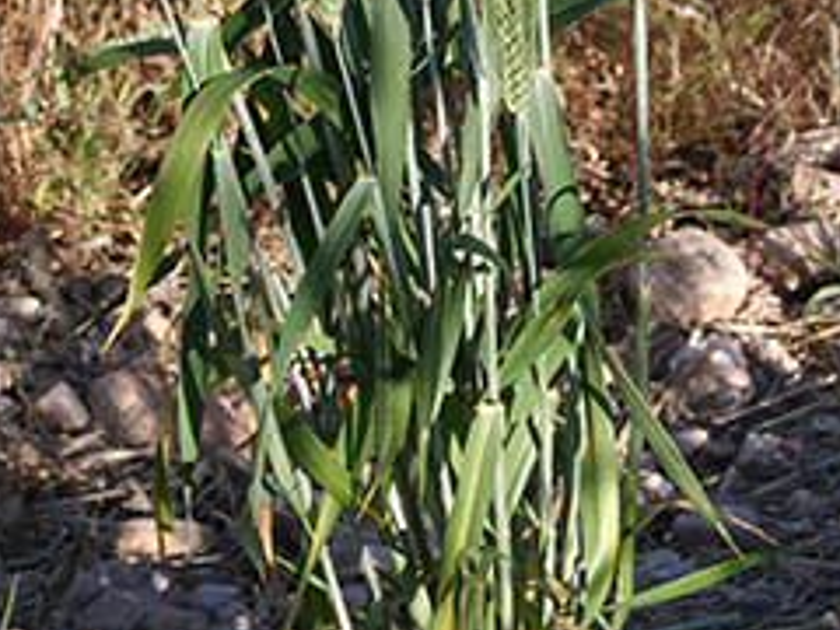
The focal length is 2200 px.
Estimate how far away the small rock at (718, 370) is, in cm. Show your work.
Edge pixels: (714, 331), (714, 418)
Actual span ~ 9.9 cm
Span in pixels = 418 - 331 = 87 px
Depth = focal length * actual span / span in pixels = 2200 * 9.9 / 87 = 250.3 cm
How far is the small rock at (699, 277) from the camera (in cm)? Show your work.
Edge pixels: (646, 276), (753, 277)
Actual span ~ 12.8 cm
Span in pixels = sqrt((753 - 646)**2 + (277 - 276)**2) = 107 px
Depth = focal length * actual span / span in pixels = 2200 * 12.8 / 107 = 263.2 cm
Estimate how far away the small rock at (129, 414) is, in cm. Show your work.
Edge pixels: (127, 368), (128, 449)
Actual span ~ 9.5 cm
Span in pixels = sqrt((128 - 127)**2 + (449 - 368)**2) = 81 px
Depth = focal length * actual span / span in pixels = 2200 * 9.5 / 81 = 258.0 cm
